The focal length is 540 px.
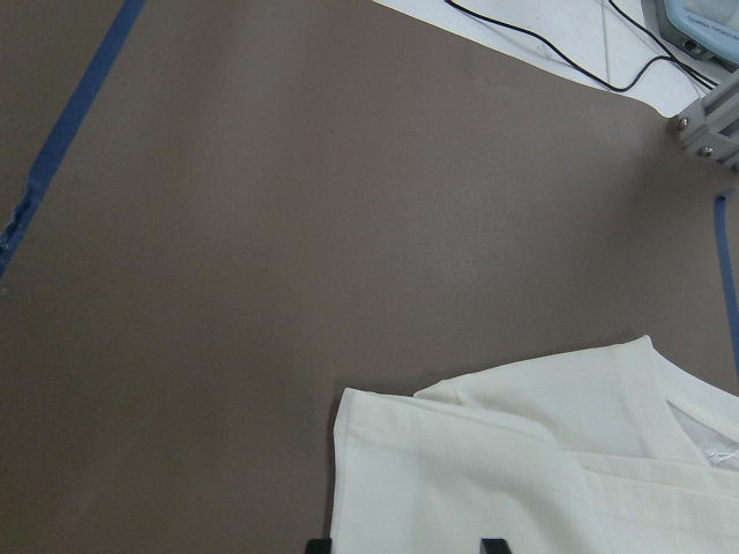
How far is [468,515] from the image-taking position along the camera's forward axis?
0.782ft

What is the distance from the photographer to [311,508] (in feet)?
0.719

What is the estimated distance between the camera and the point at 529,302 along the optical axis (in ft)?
0.971

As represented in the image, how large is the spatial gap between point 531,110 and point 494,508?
9.95 inches

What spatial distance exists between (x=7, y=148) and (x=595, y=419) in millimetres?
311

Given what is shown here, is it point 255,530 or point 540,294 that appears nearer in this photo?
point 255,530

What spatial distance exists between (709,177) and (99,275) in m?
0.404

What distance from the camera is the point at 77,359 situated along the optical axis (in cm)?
21.4

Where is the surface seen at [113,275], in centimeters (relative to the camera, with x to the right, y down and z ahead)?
(-11.0, -0.2, 23.1)

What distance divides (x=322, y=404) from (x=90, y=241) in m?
0.124

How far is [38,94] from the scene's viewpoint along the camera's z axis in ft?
0.832

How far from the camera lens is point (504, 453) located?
25.6 cm

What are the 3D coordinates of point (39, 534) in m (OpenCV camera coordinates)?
(-0.116, 0.090, 0.188)

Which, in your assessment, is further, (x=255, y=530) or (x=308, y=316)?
(x=308, y=316)

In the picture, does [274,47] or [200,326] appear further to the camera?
[274,47]

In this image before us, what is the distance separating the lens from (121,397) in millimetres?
213

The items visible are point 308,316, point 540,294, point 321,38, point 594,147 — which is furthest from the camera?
point 594,147

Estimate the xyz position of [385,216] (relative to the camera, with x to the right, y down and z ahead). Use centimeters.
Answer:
(0.8, -3.4, 28.9)

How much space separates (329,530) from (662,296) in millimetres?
244

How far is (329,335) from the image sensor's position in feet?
0.826

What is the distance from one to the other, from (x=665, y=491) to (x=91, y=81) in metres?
0.356

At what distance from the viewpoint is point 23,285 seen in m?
0.218

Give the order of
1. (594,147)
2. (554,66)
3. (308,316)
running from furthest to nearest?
(554,66)
(594,147)
(308,316)
